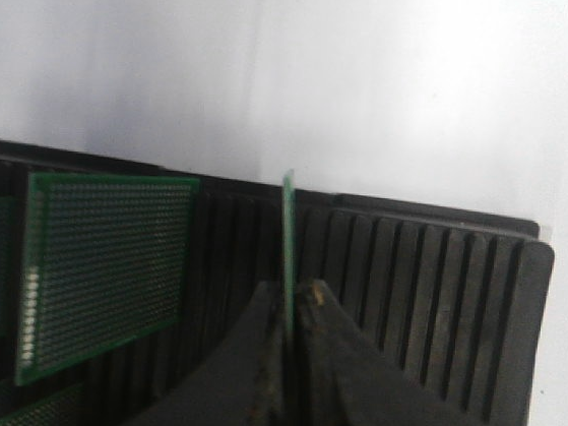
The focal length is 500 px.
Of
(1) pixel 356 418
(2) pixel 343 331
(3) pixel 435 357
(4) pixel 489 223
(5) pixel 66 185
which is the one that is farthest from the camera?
(4) pixel 489 223

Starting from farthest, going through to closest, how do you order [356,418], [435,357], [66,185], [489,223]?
1. [489,223]
2. [435,357]
3. [66,185]
4. [356,418]

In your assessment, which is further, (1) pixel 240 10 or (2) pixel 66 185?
(1) pixel 240 10

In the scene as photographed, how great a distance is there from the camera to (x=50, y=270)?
14.9 cm

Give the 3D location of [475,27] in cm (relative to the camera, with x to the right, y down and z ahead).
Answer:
(9.1, -8.8, 23.5)

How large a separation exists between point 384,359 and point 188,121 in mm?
186

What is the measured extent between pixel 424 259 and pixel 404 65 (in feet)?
0.316

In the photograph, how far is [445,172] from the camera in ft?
0.777

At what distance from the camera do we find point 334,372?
7.9 centimetres

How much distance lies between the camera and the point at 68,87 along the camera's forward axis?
0.821 ft

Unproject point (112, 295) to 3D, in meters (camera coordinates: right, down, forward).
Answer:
(-0.060, 0.029, 0.175)

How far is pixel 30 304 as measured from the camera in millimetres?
146

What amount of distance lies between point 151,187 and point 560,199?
18.4cm

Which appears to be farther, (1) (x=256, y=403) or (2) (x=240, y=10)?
(2) (x=240, y=10)

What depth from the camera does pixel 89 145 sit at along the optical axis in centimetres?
25.0

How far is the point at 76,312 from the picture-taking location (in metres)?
0.161

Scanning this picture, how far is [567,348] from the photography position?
0.764 feet

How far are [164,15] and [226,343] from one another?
0.661ft

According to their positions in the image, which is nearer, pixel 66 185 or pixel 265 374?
pixel 265 374

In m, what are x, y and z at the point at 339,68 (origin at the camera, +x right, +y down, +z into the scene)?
(0.027, -0.070, 0.240)

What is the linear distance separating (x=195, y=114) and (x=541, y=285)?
0.563ft

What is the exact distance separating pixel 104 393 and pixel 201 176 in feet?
0.341

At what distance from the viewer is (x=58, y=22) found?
25.0cm
